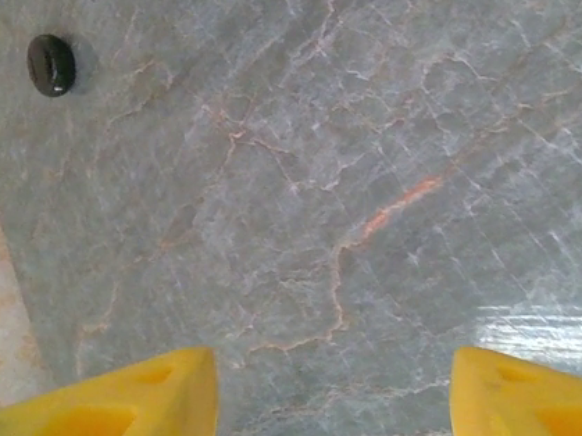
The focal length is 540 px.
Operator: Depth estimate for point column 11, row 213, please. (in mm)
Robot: 613 mm
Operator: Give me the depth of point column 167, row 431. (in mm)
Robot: 72 mm
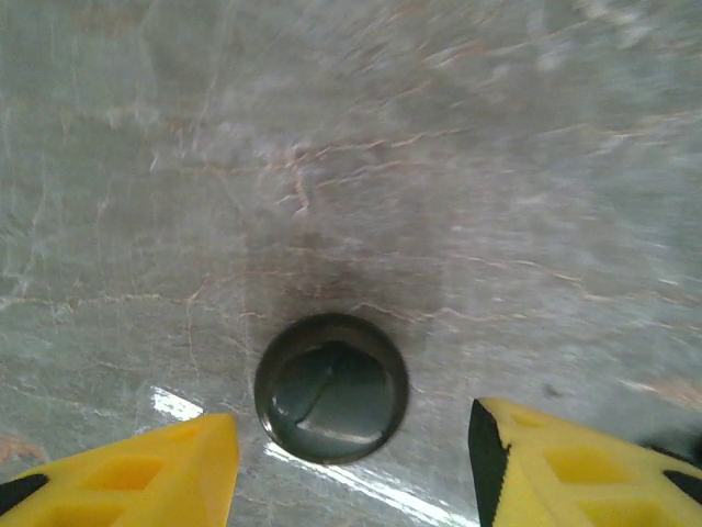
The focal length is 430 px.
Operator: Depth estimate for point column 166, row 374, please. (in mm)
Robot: 148 mm
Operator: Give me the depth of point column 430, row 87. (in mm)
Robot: 131 mm
